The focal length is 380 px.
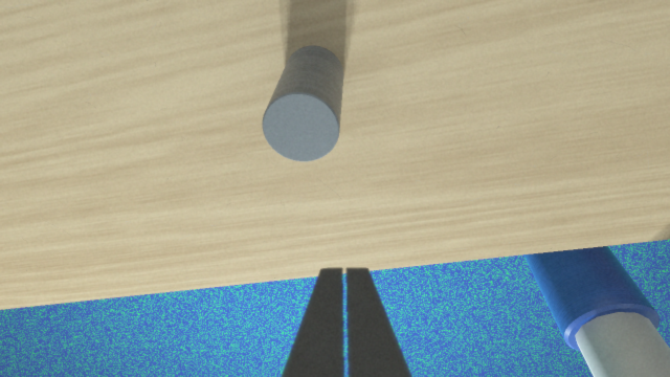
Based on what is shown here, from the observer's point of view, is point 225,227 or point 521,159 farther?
point 225,227

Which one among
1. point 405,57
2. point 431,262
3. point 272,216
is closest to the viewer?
point 405,57

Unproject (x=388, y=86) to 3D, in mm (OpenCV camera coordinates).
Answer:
(38, -72, 264)

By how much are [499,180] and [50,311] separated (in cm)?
238.2

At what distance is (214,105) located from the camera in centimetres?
27.9

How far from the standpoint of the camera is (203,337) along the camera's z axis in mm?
2027

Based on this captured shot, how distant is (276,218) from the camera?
344mm

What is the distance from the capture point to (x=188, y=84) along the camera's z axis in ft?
0.89

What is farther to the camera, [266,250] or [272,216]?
[266,250]

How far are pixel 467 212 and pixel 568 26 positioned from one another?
0.515ft

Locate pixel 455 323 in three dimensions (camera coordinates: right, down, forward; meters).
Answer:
(0.594, 0.661, 1.844)

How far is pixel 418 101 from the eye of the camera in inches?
10.62

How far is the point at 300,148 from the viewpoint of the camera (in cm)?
20.5

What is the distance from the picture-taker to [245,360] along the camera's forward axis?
215.2 centimetres

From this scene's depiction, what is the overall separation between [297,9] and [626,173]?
11.05 inches

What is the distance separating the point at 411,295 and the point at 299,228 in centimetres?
150.8

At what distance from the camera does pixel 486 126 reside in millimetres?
279
